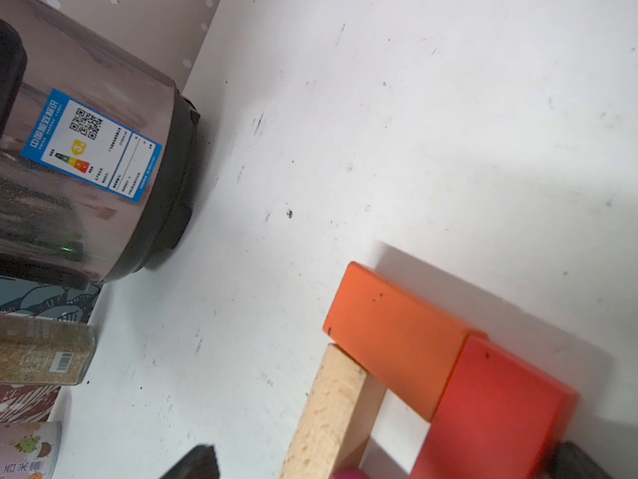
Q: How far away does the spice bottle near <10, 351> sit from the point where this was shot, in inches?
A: 15.9 inches.
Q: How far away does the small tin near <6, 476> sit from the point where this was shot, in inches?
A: 16.1 inches.
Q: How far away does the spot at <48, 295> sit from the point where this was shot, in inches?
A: 21.3 inches.
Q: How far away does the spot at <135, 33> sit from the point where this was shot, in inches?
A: 19.8 inches.
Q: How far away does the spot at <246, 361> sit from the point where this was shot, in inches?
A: 8.4 inches.
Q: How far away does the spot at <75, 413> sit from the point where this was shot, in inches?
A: 16.9 inches.
